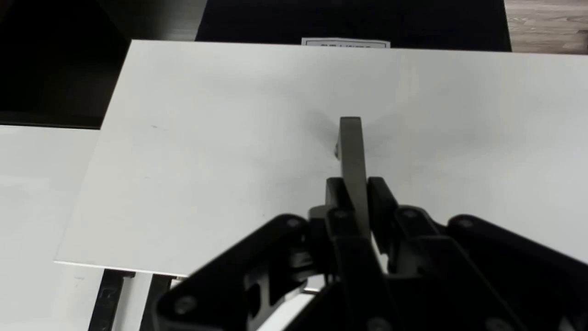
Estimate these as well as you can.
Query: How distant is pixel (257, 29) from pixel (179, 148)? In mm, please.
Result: 195
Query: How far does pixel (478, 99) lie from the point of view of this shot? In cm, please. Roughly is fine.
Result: 22
